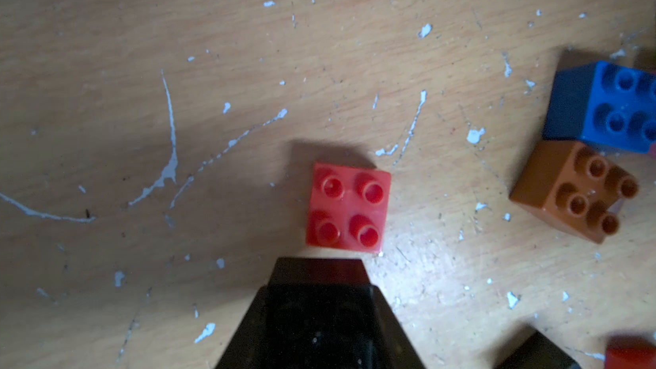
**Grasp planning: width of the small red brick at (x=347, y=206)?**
approximately 3 cm

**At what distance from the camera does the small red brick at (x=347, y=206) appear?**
approximately 11 cm

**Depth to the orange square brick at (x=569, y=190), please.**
approximately 11 cm

